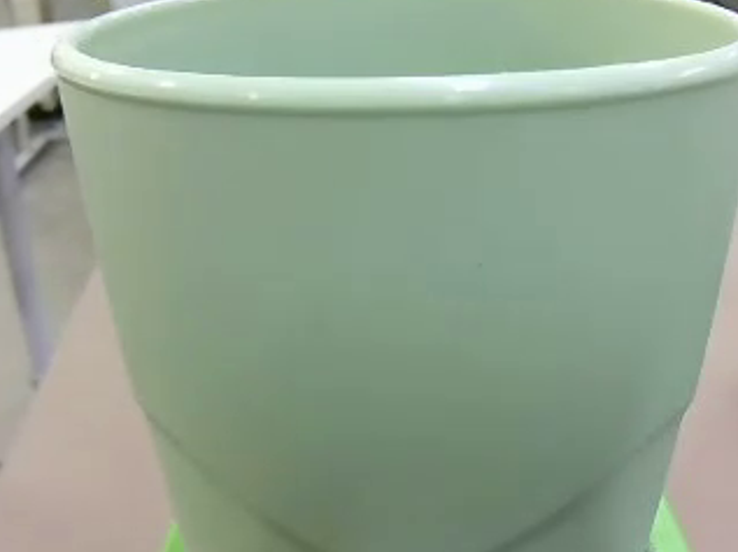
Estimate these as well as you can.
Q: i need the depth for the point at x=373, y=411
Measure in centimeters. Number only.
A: 6.9
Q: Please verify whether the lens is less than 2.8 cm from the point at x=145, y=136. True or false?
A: False.
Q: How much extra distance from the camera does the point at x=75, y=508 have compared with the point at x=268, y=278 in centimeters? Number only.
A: 19.9
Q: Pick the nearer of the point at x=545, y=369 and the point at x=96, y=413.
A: point at x=545, y=369
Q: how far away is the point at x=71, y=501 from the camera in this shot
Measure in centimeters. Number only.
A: 26.6
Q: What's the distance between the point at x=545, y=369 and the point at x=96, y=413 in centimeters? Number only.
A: 27.4
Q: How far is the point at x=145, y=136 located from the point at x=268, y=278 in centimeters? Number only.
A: 1.5
